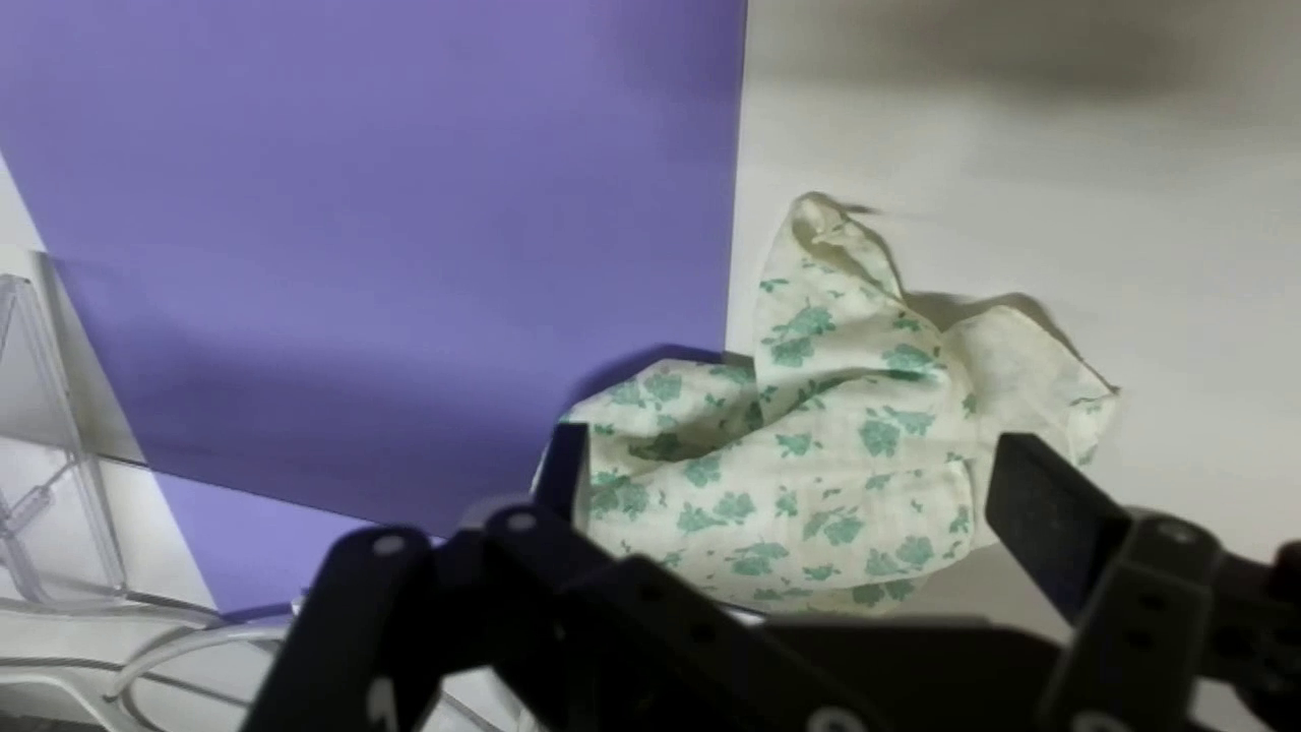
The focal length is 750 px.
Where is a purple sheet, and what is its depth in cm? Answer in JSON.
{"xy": [381, 199], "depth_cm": 26.2}
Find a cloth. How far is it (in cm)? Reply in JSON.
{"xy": [793, 469], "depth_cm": 25.2}
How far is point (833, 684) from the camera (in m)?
0.07
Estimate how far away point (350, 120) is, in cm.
24.7
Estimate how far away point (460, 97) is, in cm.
24.0
